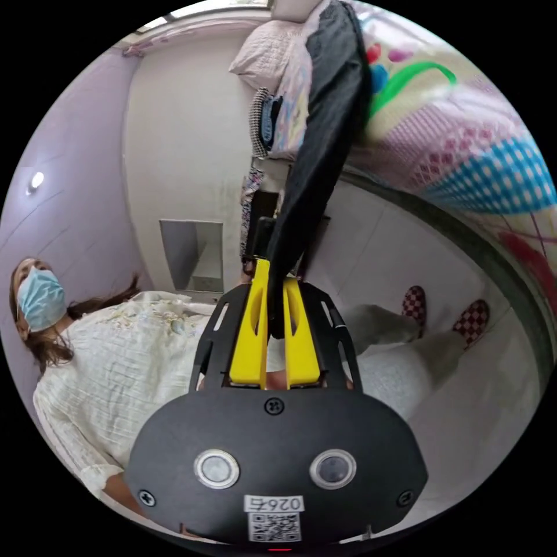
1. At what distance from the camera does the point at (x=177, y=156) appear (feet)? Number only.
4.2
2. distance camera the point at (x=163, y=216)
[feet] Number only.
5.9
3. Give me the depth of the point at (x=145, y=223). [feet] Number only.
5.8
4. Please tell me whether the point at (x=319, y=332) or the point at (x=202, y=230) is farther from the camera.
point at (x=202, y=230)
5. For this image, determine the depth of the point at (x=241, y=175). [feet] Number only.
5.4
6. What depth does the camera see the point at (x=155, y=169) at (feet)? Number only.
4.3
